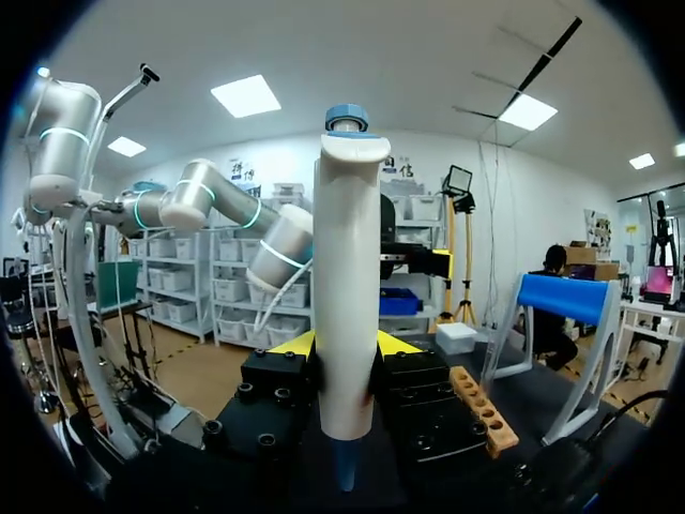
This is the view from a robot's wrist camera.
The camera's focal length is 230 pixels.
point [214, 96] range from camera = 64 in
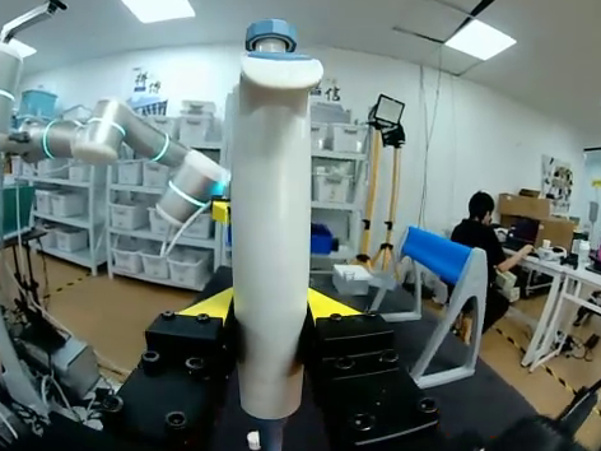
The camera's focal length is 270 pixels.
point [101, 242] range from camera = 90 in
